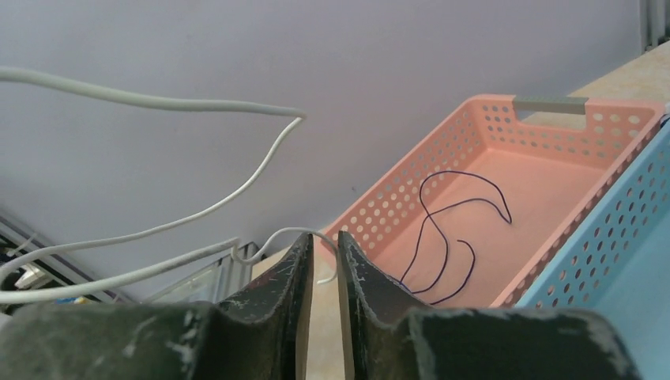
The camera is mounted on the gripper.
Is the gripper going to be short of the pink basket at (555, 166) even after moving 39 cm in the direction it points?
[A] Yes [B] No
B

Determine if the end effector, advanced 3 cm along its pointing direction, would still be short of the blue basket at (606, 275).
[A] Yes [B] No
A

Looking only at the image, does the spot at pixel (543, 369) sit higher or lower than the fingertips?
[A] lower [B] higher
A

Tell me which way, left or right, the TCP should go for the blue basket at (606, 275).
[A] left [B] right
B

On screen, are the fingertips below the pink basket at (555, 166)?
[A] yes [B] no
A

